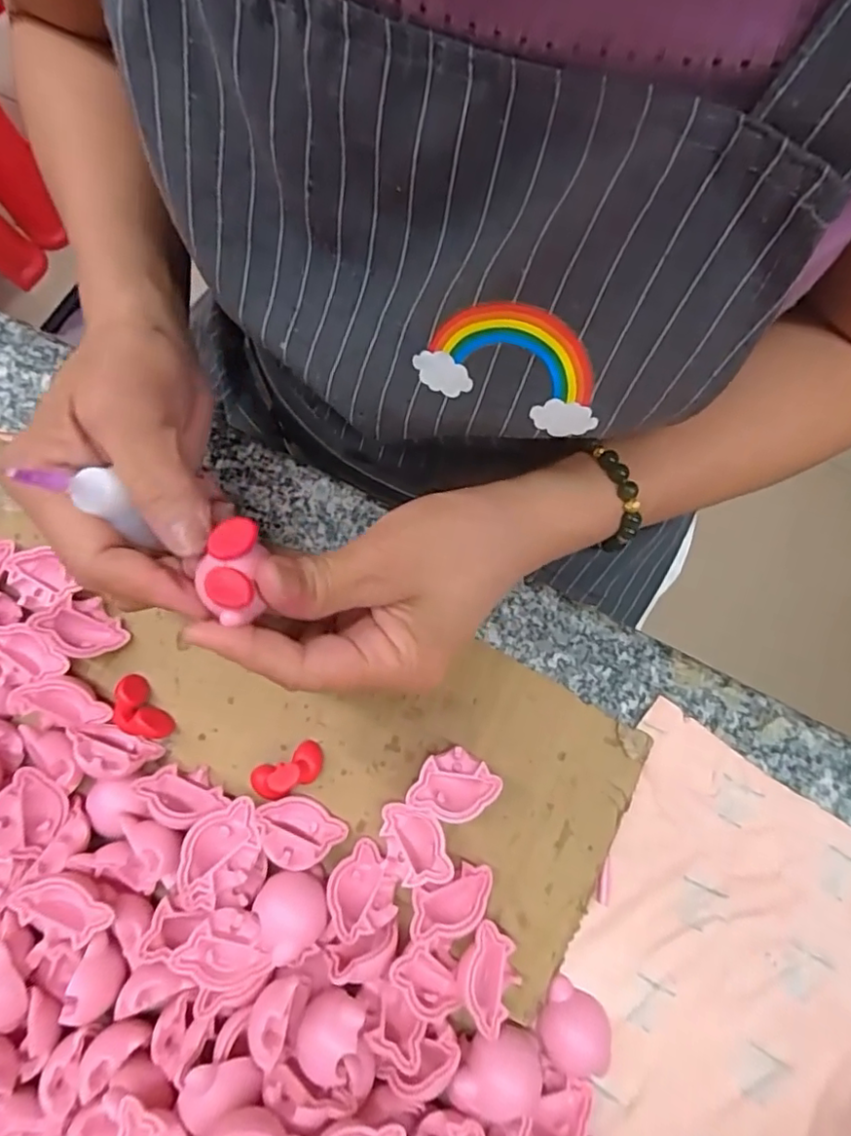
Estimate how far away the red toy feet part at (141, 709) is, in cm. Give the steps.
Endpoints: (142, 676), (142, 738)
Physical span ≈ 2.7 cm
Span in pixels = 738 - 676 = 62 px
Focal length ≈ 600 px
Depth = focal length · physical span / span in pixels = 600 · 2.7 / 62 = 26.1 cm
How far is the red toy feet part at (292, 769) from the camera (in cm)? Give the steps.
Endpoints: (253, 791), (323, 753)
Physical span ≈ 3.4 cm
Span in pixels = √((323 - 253)² + (791 - 753)²) = 80 px
Depth = focal length · physical span / span in pixels = 600 · 3.4 / 80 = 25.5 cm
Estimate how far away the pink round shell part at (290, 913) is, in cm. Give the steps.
Endpoints: (284, 871), (284, 965)
Physical span ≈ 3.7 cm
Span in pixels = 965 - 871 = 94 px
Depth = focal length · physical span / span in pixels = 600 · 3.7 / 94 = 23.6 cm
